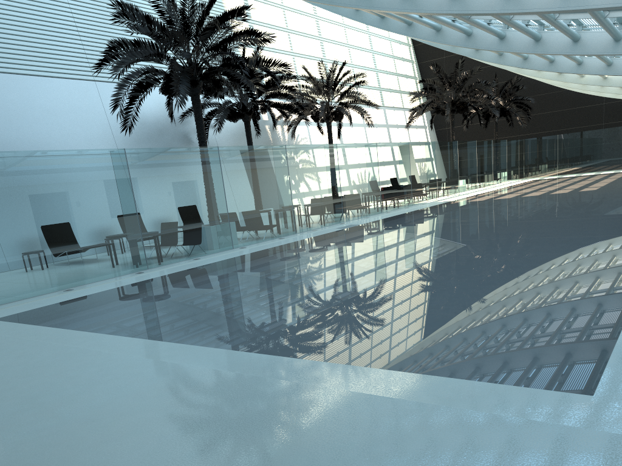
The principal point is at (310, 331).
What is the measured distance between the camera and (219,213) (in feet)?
45.3

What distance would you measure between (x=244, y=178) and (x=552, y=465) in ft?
42.9

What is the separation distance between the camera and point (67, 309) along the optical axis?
8729 millimetres

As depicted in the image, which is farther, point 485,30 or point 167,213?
point 485,30

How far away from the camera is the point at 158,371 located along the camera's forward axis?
492 cm

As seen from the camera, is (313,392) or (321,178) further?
(321,178)

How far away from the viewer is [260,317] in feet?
22.0

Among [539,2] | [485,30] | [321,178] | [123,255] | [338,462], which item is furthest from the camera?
[321,178]

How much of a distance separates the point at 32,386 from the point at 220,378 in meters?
1.84

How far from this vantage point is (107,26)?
62.6 feet

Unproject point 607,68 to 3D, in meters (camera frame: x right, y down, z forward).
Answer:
(10.26, -9.11, 18.35)

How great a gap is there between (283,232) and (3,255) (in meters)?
8.13

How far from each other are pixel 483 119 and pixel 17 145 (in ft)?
107

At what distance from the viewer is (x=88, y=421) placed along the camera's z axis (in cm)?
395

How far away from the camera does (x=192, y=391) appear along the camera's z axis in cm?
431

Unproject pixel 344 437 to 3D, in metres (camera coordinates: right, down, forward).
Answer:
(0.20, 0.65, 3.26)

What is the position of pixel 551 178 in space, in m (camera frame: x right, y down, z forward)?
(15.53, -9.89, 34.24)

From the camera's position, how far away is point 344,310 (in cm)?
655

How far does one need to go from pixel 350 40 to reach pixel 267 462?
35.1 m

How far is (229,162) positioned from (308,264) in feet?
16.7

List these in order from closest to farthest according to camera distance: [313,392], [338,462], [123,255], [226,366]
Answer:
1. [338,462]
2. [313,392]
3. [226,366]
4. [123,255]

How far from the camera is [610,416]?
10.5 ft

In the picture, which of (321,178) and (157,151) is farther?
(321,178)
